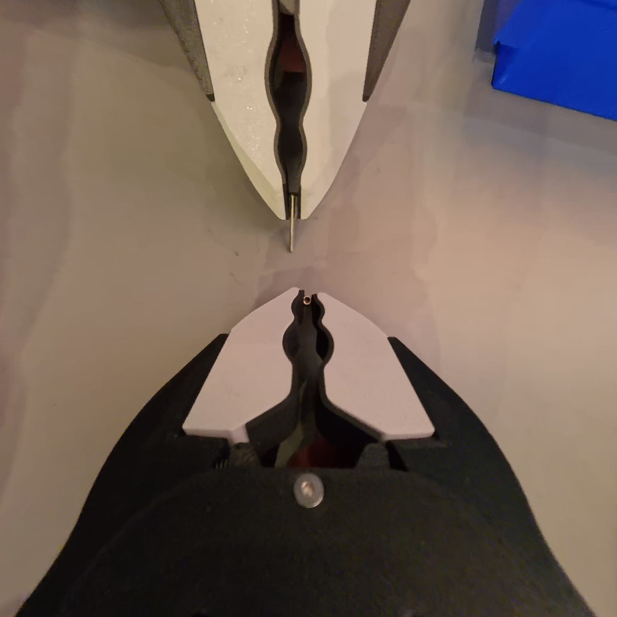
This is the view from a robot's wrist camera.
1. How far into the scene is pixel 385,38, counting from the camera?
about 9.4 cm
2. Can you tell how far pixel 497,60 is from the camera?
about 17.4 cm
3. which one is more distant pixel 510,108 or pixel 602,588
pixel 510,108
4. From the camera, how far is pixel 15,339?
about 13.6 cm
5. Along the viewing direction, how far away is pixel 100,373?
about 13.6 cm
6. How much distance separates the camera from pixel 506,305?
about 15.4 cm
